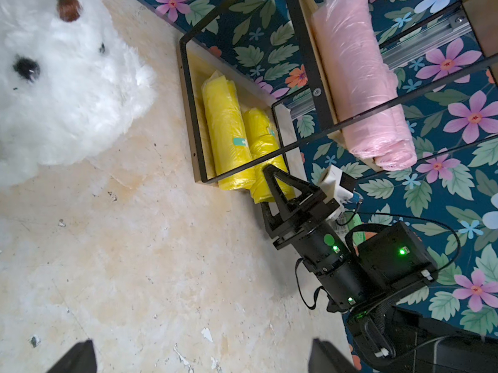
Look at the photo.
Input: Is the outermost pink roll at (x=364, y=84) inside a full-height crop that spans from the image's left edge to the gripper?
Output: no
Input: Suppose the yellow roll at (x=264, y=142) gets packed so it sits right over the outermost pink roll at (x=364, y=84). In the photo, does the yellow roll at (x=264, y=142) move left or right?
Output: right
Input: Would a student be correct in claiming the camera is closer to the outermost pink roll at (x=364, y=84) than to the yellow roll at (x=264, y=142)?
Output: yes
